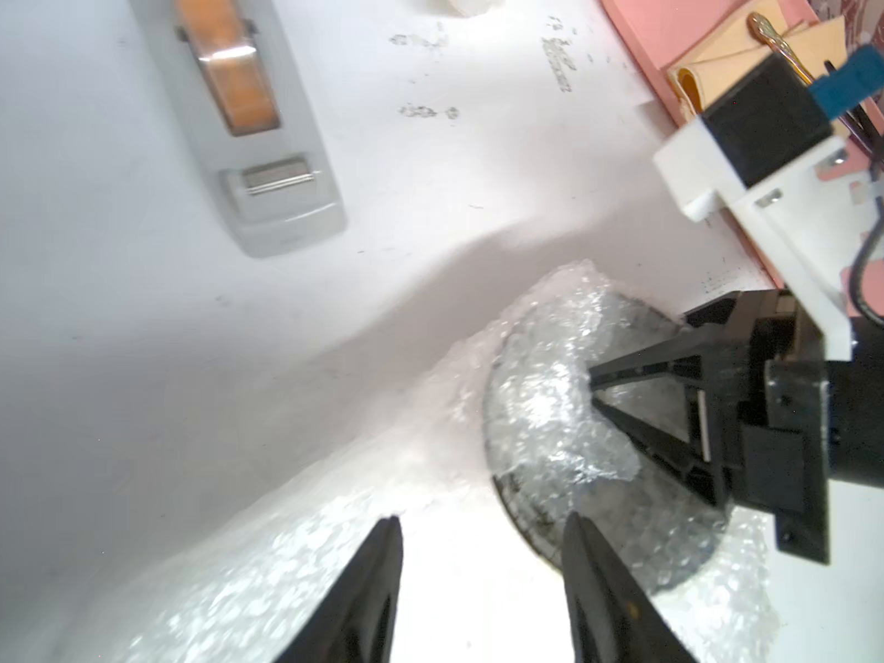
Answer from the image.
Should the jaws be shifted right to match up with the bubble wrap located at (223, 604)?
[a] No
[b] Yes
[a]
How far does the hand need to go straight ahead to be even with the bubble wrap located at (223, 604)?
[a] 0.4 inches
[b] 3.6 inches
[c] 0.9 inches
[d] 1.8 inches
[c]
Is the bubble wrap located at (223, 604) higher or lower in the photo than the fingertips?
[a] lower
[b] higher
[a]
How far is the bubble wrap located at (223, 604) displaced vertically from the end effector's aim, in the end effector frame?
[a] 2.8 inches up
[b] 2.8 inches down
[b]
